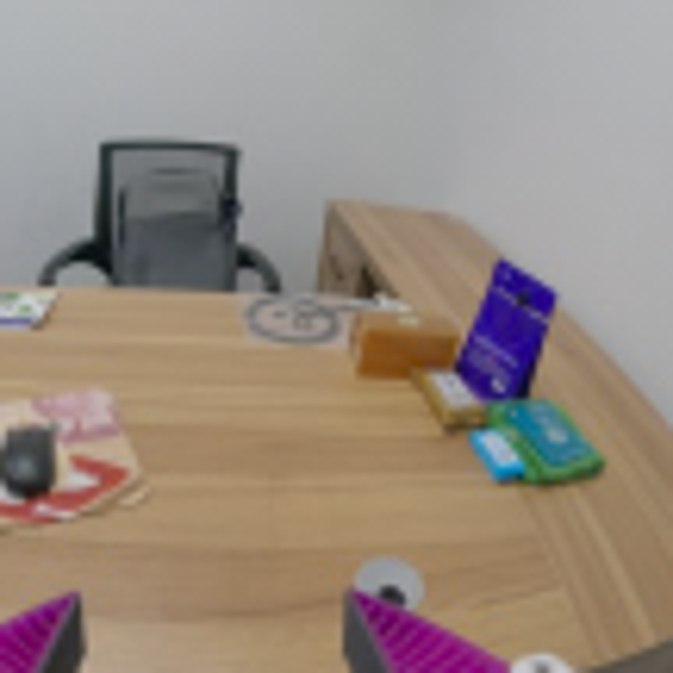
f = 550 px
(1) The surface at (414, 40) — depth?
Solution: Roughly 72.7 inches from the viewpoint.
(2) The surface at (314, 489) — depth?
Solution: Roughly 22.7 inches from the viewpoint.
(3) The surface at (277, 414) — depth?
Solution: Roughly 26.9 inches from the viewpoint.
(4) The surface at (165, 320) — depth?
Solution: Roughly 33.0 inches from the viewpoint.
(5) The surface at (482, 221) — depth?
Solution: Roughly 66.7 inches from the viewpoint.
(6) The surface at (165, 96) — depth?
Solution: Roughly 69.2 inches from the viewpoint.
